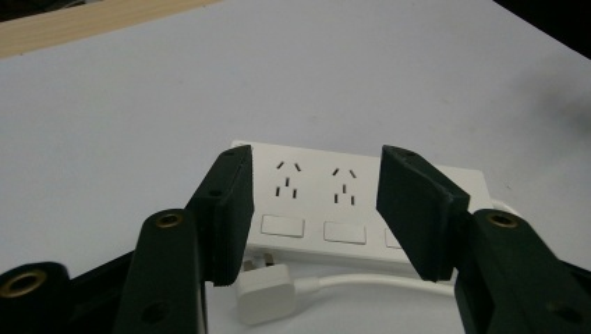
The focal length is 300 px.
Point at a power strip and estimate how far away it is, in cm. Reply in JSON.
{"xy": [318, 224], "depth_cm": 21.4}
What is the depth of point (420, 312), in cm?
21.2
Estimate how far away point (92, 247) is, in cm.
21.8
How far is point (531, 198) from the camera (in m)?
0.272
